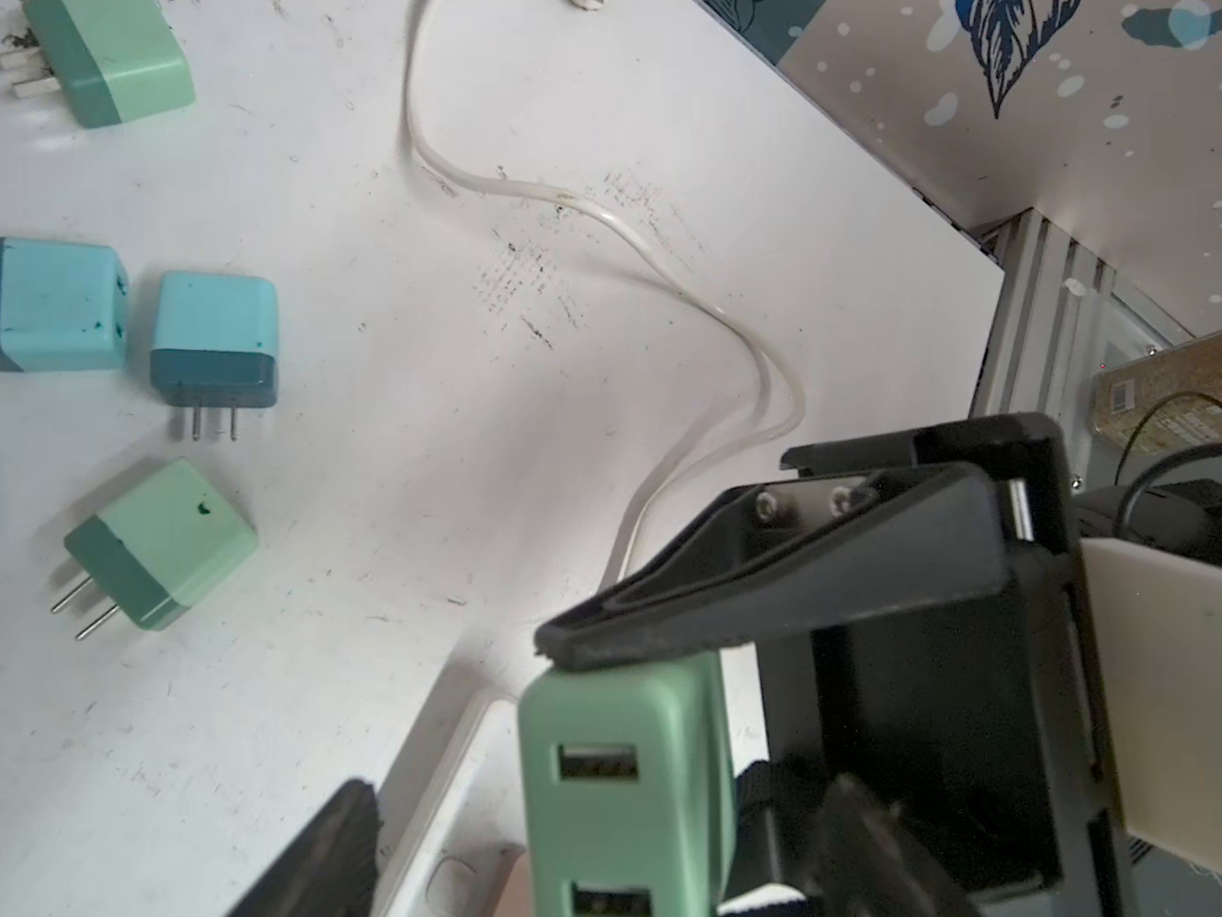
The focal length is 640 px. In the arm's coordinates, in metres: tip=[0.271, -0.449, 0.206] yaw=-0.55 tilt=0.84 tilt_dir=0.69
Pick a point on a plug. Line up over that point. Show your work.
Plug: at (621, 835)
Where the gripper would land: (592, 812)
Gap right in the picture ≈ 0.002 m
Gap up in the picture ≈ -0.002 m
Picture right, in the arm's axes = (cos(yaw), sin(yaw)) = (cos(-0.55), sin(-0.55)) = (0.853, -0.523)
Picture up, in the arm's axes = (-sin(yaw), cos(yaw)) = (0.523, 0.853)
Move = gap right * picture right + gap up * picture up = 0.002 * (0.853, -0.523) + (-0.002) * (0.523, 0.853) = (0.001, -0.003) m
New position = tip + move = (0.271, -0.449) + (0.001, -0.003) = (0.272, -0.452) m
Distance to move = sqrt(0.001^2 + (-0.003)^2) = 0.003 m
Lined up before moving (within 0.02 m)? 0.003 < 0.02, so yes
